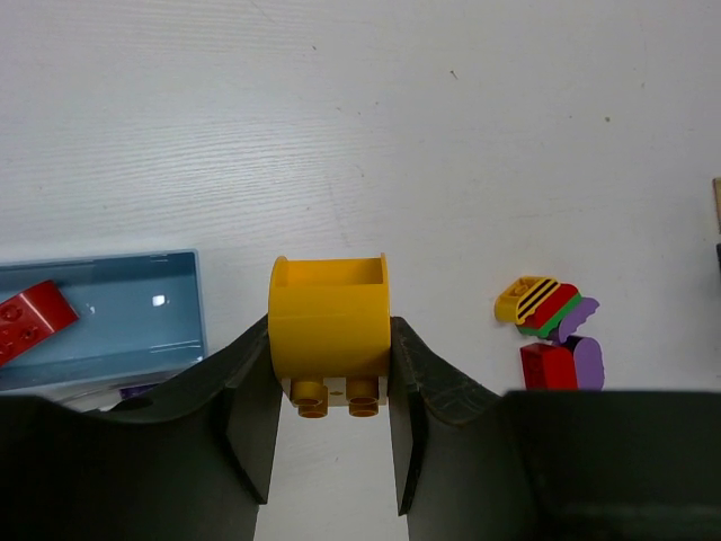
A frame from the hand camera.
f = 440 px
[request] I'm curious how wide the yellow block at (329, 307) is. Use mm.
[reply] 32 millimeters
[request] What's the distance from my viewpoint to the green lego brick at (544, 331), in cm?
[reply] 43.1 centimeters
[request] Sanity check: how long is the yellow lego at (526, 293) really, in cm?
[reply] 5.9 centimeters
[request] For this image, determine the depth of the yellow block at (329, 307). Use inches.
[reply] 4.5 inches
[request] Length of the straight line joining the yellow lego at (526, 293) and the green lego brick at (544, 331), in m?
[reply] 0.044 meters
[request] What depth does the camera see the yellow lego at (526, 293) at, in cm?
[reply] 42.2 centimeters
